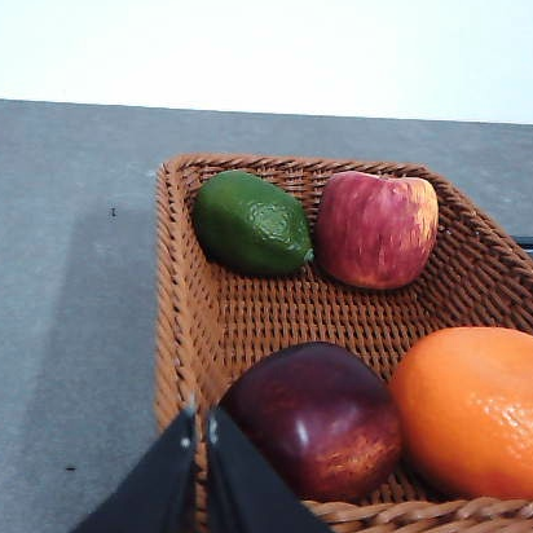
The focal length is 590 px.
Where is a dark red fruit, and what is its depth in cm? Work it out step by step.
Position in the image: (318, 417)
Endpoints: (270, 355), (379, 485)
Size in pixels = √((379 - 270)² + (485 - 355)²) = 170 px
Real size ≈ 5.9 cm
Depth = focal length × real size / size in pixels = 590 × 5.9 / 170 = 20.5 cm
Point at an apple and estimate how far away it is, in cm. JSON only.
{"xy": [377, 228], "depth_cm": 33.2}
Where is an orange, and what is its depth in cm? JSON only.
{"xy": [496, 412], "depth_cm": 20.9}
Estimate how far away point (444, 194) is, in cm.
38.5
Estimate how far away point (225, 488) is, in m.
0.09
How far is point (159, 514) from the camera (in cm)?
8.4
